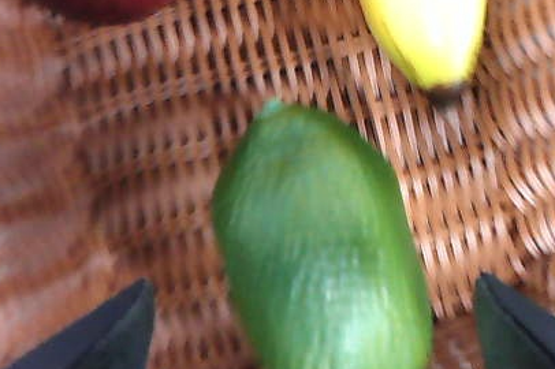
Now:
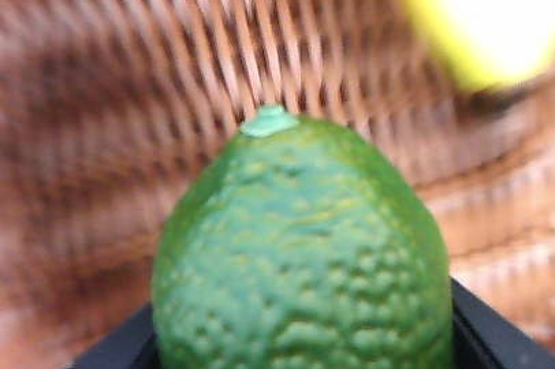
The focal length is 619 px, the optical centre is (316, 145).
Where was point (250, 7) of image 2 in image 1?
[258, 40]
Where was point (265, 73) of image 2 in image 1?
[271, 89]
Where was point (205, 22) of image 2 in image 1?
[224, 51]
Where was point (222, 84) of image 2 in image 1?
[239, 98]
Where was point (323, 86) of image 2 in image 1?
[314, 98]
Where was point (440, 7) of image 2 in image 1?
[395, 36]
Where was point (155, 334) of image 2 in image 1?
on the gripper
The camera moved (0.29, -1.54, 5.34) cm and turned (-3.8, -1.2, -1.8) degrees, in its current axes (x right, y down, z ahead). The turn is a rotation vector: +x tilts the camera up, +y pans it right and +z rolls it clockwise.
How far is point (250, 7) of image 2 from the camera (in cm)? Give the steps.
In image 1: (258, 40)
Lens distortion: small
Without the rotation = (258, 40) rotated by (3.8, 1.2, 1.8) degrees = (274, -4)
Shift in x = 274 - 250 = 24 px
Pixels from centre = 274 - 316 = -42 px
Depth = (focal length * move right - pixels from centre * move ahead) / shift = (619 * 0.29 - (-42) * 5.34) / 24 = (179.51 - (-224.28)) / 24 = 403.79 / 24 = 16.8 cm
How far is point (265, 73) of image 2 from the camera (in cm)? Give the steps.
In image 1: (271, 89)
Lens distortion: small
Without the rotation = (271, 89) rotated by (3.8, 1.2, 1.8) degrees = (286, 46)
Shift in y = 46 - 73 = -27 px
Pixels from centre = 46 - 145 = -99 px
Depth = (focal length * move down - pixels from centre * move ahead) / shift = (619 * (-1.54) - (-99) * 5.34) / (-27) = (-953.26 - (-528.66)) / (-27) = -424.6 / (-27) = 15.7 cm
